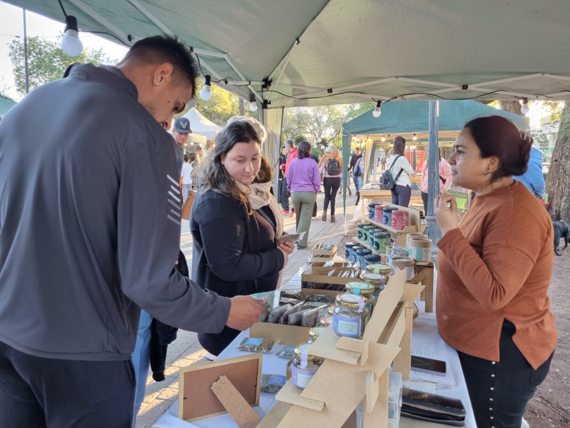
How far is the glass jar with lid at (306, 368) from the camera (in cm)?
102.9
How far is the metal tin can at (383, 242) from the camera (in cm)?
346.9
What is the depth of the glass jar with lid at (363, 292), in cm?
106.2
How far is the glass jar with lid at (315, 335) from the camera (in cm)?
120.4
